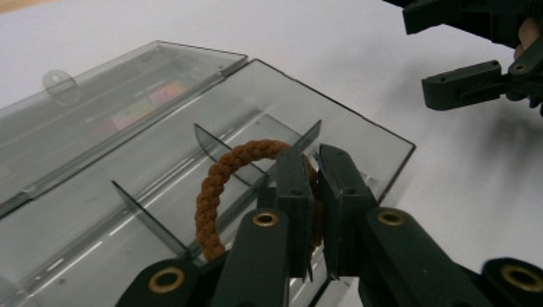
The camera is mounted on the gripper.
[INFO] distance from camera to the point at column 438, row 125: 0.248 meters
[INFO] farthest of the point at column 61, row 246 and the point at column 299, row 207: the point at column 61, row 246
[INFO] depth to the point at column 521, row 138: 0.246 meters
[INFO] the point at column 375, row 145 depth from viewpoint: 0.228 meters
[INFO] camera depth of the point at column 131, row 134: 0.160 meters
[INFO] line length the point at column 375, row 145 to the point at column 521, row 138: 0.131 meters
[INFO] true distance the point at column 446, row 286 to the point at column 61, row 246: 0.185 meters
